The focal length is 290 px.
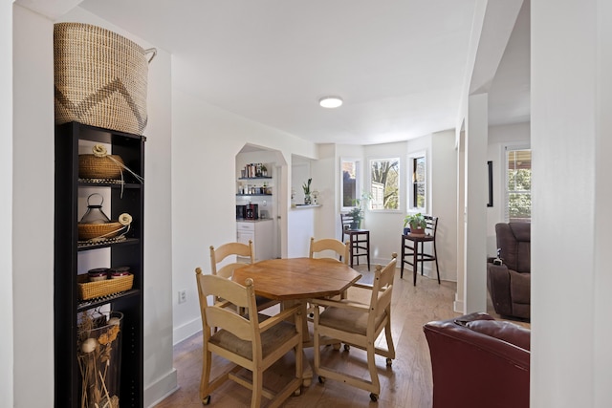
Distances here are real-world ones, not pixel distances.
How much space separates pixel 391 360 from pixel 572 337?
2.16 m

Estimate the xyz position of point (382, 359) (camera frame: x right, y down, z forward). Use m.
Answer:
(0.62, 1.26, 2.33)

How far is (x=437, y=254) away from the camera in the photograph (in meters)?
4.55

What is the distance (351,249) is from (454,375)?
3.88 meters

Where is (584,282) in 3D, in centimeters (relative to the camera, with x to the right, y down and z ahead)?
(35, 10, 37)

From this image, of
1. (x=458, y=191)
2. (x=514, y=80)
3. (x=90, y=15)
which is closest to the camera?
(x=90, y=15)

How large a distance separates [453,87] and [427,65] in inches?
24.5

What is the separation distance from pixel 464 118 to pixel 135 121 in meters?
2.44

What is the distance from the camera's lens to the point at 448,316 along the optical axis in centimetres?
313

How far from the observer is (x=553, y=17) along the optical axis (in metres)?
0.48

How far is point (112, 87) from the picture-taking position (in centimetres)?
132

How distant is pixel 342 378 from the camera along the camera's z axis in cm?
191

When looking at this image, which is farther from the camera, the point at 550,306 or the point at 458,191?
the point at 458,191

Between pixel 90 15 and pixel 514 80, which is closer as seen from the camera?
pixel 90 15

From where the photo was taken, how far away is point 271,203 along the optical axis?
231 inches

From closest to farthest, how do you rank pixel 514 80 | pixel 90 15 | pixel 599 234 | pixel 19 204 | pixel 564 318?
pixel 599 234, pixel 564 318, pixel 19 204, pixel 90 15, pixel 514 80

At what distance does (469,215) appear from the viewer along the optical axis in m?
2.18

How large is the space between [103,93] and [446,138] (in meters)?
4.42

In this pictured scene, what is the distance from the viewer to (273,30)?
1742 mm

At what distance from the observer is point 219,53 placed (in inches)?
79.8

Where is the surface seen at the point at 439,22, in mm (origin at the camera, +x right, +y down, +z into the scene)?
(771, -1050, 1665)

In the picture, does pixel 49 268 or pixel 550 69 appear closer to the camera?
pixel 550 69

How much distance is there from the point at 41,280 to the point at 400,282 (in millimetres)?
4169
